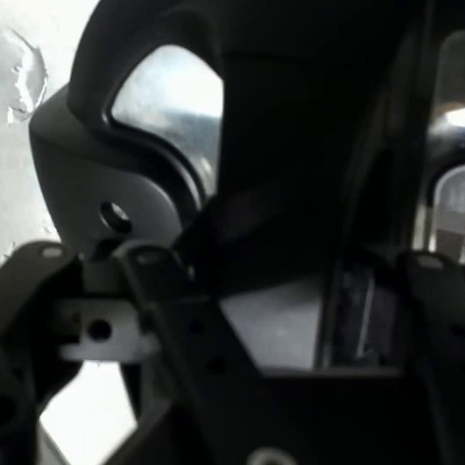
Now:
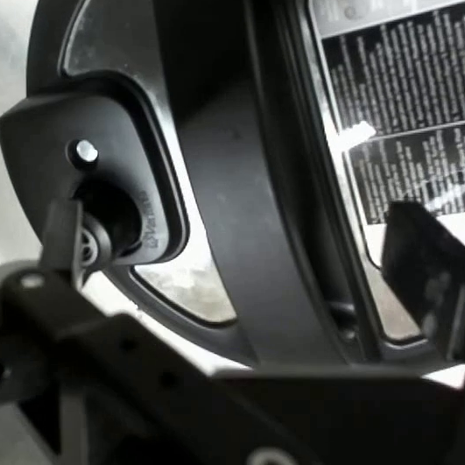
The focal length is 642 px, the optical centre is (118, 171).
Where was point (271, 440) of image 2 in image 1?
on the gripper
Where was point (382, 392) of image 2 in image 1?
on the gripper
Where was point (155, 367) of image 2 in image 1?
on the gripper
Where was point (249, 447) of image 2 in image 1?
on the gripper
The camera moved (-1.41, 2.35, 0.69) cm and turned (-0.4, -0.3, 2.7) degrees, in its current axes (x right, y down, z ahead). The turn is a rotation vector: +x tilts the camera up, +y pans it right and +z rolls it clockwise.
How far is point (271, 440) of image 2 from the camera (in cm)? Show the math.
Match in image 1: it moves with the camera, so can't triangulate
Depth ≈ 7.4 cm
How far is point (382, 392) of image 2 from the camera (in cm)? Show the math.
Match in image 1: it moves with the camera, so can't triangulate
Depth ≈ 9.2 cm
